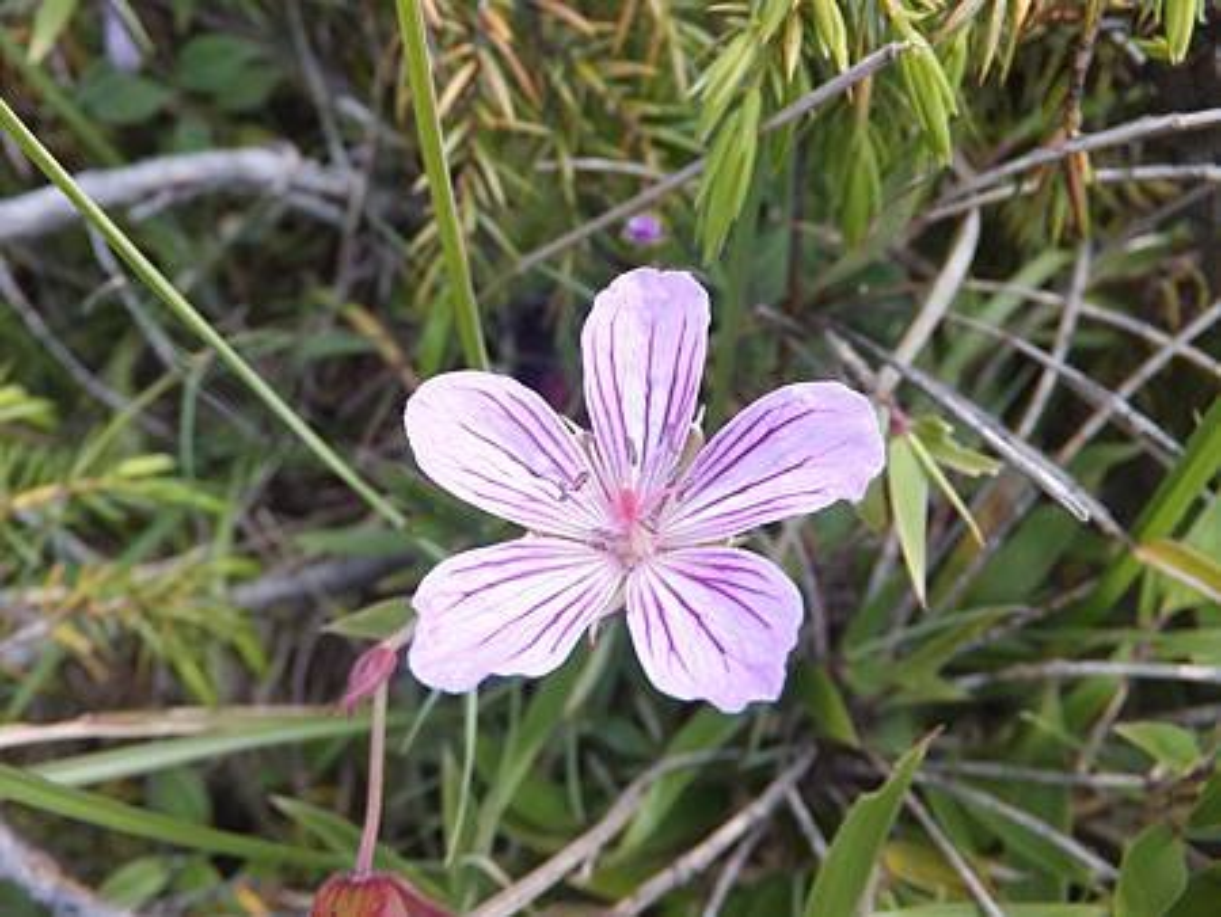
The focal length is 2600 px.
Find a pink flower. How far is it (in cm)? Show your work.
Location: (628, 508)
Opposite edges: (416, 595), (872, 421)
Apparent span = sqrt((872 - 416)^2 + (595 - 421)^2) = 488 px
Real span ≈ 3.5 cm
Distance from the camera = focal length * real span / apparent span = 2600 * 3.5 / 488 = 18.6 cm
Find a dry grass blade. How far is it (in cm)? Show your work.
Location: (1005, 443)
Opposite edges: (839, 329), (1124, 535)
Apparent span = sqrt((1124 - 839)^2 + (535 - 329)^2) = 352 px
Real span ≈ 2.7 cm
Distance from the camera = focal length * real span / apparent span = 2600 * 2.7 / 352 = 19.9 cm
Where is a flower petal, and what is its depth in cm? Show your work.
Location: (644, 373)
Opposite edges: (633, 489), (652, 269)
Apparent span = sqrt((652 - 633)^2 + (489 - 269)^2) = 221 px
Real span ≈ 1.6 cm
Distance from the camera = focal length * real span / apparent span = 2600 * 1.6 / 221 = 18.8 cm
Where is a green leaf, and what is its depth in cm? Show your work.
Location: (194, 750)
Opposite edges: (33, 771), (397, 717)
Apparent span = sqrt((397 - 33)^2 + (771 - 717)^2) = 368 px
Real span ≈ 3.0 cm
Distance from the camera = focal length * real span / apparent span = 2600 * 3.0 / 368 = 21.2 cm
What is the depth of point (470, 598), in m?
0.182
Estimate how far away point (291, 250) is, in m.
0.266
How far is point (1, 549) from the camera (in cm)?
24.4
